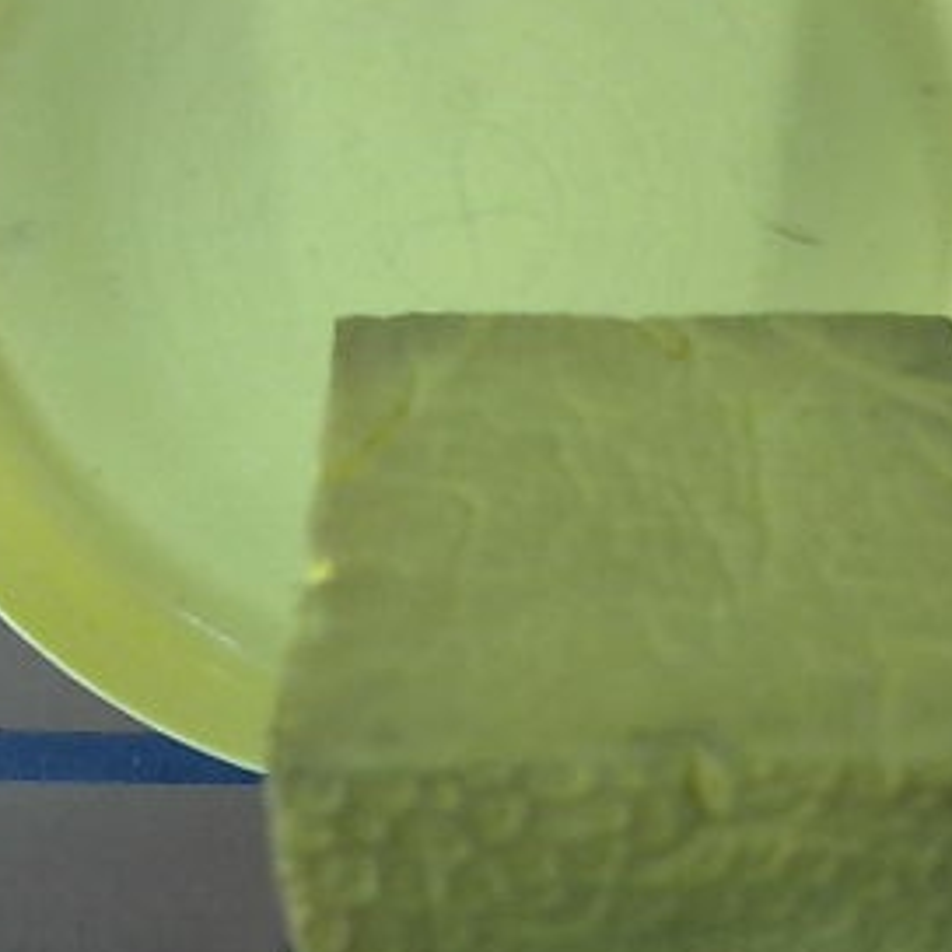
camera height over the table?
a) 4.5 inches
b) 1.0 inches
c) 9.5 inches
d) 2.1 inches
c
